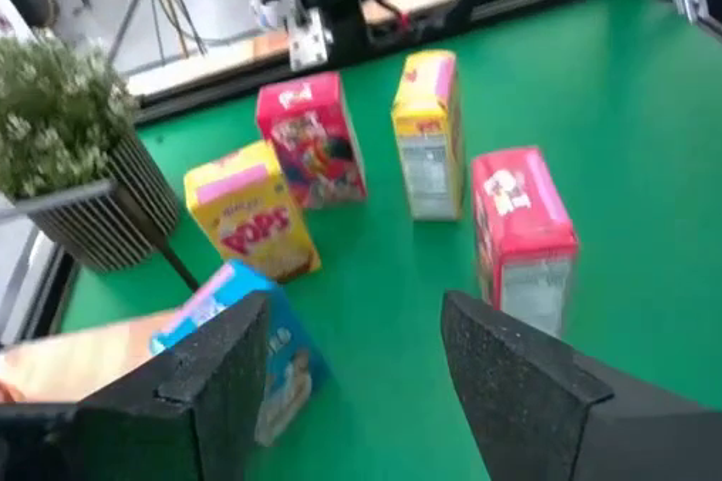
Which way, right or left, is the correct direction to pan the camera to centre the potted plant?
left
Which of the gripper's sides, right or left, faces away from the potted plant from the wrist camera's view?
right
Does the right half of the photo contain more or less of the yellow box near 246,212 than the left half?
less
